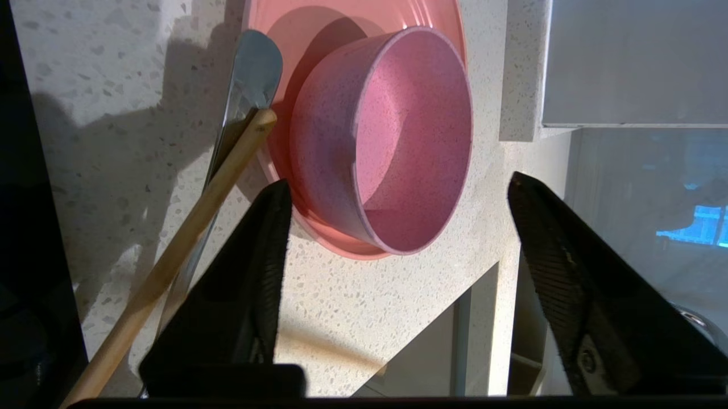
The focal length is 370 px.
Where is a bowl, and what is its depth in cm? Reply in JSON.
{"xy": [393, 136], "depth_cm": 24.3}
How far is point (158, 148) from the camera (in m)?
0.141
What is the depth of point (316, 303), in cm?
22.3
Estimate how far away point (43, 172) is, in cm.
11.1
